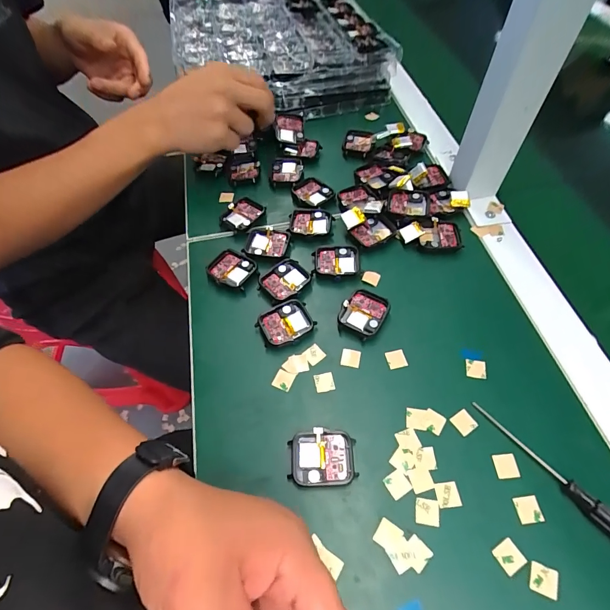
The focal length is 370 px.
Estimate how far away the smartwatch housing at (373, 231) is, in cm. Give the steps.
Endpoints: (356, 244), (387, 220)
Real size ≈ 4.0 cm
Apparent size = √((387 - 356)² + (244 - 220)²) = 39 px
Distance from the camera = focal length · real size / apparent size = 370 · 4.0 / 39 = 37.9 cm
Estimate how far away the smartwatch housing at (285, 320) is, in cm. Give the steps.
Endpoints: (261, 336), (308, 312)
Real size ≈ 4.6 cm
Apparent size = √((308 - 261)² + (336 - 312)²) = 53 px
Distance from the camera = focal length · real size / apparent size = 370 · 4.6 / 53 = 32.1 cm
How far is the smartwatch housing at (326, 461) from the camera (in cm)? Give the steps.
Endpoints: (287, 475), (357, 474)
Real size ≈ 5.0 cm
Apparent size = √((357 - 287)² + (475 - 474)²) = 70 px
Distance from the camera = focal length · real size / apparent size = 370 · 5.0 / 70 = 26.4 cm
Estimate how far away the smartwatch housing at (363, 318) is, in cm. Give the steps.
Endpoints: (370, 292), (355, 335)
Real size ≈ 4.1 cm
Apparent size = √((370 - 355)² + (335 - 292)²) = 46 px
Distance from the camera = focal length · real size / apparent size = 370 · 4.1 / 46 = 33.0 cm
